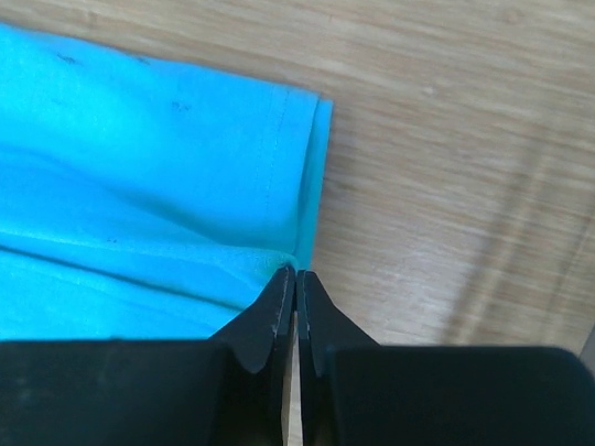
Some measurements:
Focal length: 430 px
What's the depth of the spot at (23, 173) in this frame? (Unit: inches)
The spot at (23, 173) sits about 7.6in away.
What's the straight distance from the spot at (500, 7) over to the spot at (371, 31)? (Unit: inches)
~2.1in
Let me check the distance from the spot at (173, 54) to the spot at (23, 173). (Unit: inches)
About 3.4in.
